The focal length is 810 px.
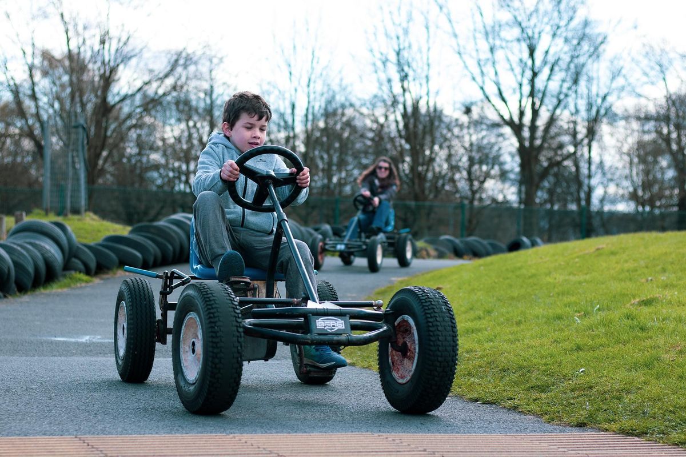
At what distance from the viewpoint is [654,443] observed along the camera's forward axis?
134 inches

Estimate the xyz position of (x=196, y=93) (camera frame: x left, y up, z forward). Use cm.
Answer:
(563, 517, 3116)

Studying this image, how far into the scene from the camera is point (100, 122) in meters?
30.7

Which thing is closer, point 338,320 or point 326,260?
point 338,320

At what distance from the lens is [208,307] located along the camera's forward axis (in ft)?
11.5

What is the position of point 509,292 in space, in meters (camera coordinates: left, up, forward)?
(-1.58, -0.61, 7.71)

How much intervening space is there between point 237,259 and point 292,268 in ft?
1.07

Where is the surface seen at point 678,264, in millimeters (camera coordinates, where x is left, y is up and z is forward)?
(-3017, -326, 7285)

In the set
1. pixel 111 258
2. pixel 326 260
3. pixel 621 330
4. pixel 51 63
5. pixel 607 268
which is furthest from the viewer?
pixel 51 63

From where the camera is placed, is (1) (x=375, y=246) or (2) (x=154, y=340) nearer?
(2) (x=154, y=340)

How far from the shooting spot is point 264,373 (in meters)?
5.22

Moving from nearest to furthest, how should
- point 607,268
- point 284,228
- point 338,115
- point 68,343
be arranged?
point 284,228
point 68,343
point 607,268
point 338,115

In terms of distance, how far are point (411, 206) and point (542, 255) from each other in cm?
1751

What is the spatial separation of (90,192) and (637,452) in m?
21.6

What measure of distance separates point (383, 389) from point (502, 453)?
0.98m

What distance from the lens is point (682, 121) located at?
35094 millimetres

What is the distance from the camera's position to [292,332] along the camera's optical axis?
3.76m

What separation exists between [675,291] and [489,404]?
2.53m

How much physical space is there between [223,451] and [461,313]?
181 inches

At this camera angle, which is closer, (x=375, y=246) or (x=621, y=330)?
(x=621, y=330)

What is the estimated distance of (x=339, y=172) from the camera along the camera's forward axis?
33.8 meters

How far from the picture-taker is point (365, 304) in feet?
13.3

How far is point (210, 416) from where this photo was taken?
356cm
